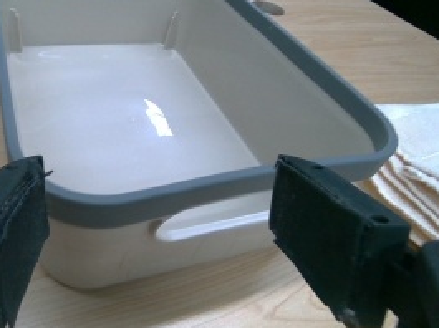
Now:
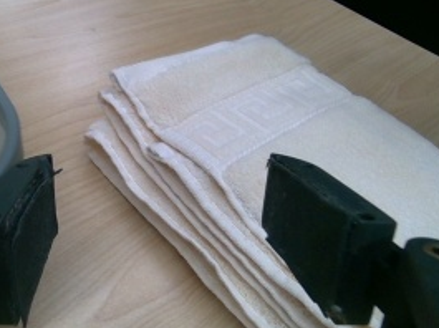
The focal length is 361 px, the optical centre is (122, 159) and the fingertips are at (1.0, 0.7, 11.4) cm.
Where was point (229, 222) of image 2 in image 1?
out of view
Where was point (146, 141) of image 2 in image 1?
[398, 163]
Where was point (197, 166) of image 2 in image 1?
out of view
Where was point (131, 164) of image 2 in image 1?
[381, 179]
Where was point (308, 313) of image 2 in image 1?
out of view
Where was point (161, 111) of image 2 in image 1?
[408, 144]
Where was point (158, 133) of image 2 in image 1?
[407, 159]
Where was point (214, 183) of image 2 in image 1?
out of view
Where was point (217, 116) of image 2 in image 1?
out of view
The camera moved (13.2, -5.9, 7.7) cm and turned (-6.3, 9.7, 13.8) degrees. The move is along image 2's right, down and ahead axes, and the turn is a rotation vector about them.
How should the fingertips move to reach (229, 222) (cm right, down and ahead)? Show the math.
In image 1: out of view, so can't triangulate
Depth ≈ 17.3 cm
Right of the camera = (x - centre x) · depth / focal length = (229 - 122) · 17.3 / 361 = 5.1 cm
Down from the camera = (y - centre y) · depth / focal length = (222 - 159) · 17.3 / 361 = 3.0 cm
Offset = (right, down, depth) - fingertips = (5.1, 3.0, 17.3) - (1.0, 0.7, 11.4) = (4.1, 2.3, 5.9) cm
Is that point where the fingertips would close? no
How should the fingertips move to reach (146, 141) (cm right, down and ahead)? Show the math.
In image 1: (398, 163)
Lens distortion: small
Without the rotation = (398, 163) rotated by (6.3, -9.7, -13.8) degrees = (304, 72)
Shift in x = 304 - 146 = 158 px
Pixels from centre = 304 - 122 = 182 px
Depth = (focal length · move right - pixels from centre · move ahead) / shift = (361 · 13.2 - 182 · 7.7) / 158 = (4765.2 - 1401.4) / 158 = 3363.8 / 158 = 21.3 cm
Right of the camera = (x - centre x) · depth / focal length = (146 - 122) · 21.3 / 361 = 1.4 cm
Down from the camera = (y - centre y) · depth / focal length = (141 - 159) · 21.3 / 361 = -1.1 cm
Offset = (right, down, depth) - fingertips = (1.4, -1.1, 21.3) - (1.0, 0.7, 11.4) = (0.4, -1.8, 9.9) cm
Is that point where the fingertips would close? no
